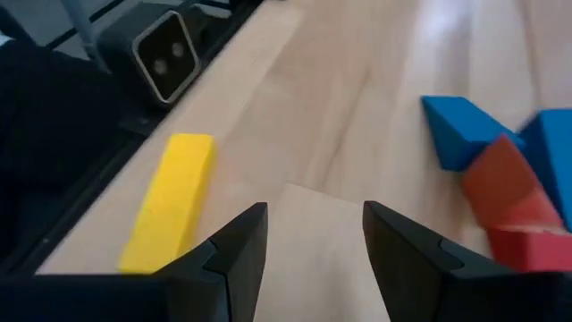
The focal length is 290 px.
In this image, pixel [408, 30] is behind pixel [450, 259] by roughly 18.1 cm.
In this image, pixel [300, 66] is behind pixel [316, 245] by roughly 7.9 cm.
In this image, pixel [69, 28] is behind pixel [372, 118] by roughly 153.6 cm.
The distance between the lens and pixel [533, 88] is 20.3 cm.
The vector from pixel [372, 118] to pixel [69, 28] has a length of 219.7 cm.
